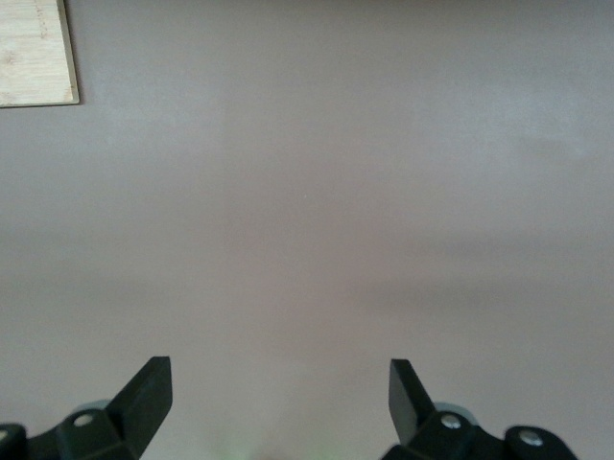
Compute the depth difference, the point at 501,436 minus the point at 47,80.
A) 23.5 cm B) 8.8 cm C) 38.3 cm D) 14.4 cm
B)
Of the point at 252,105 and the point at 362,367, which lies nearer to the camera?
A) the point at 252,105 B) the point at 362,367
A)
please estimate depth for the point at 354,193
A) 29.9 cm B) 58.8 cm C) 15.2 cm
B)
